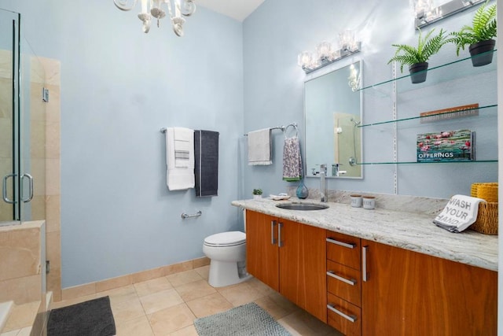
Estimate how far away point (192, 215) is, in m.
2.682
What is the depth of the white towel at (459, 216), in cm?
110.2
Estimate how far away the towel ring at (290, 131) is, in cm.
239.6
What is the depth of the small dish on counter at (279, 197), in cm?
220.5
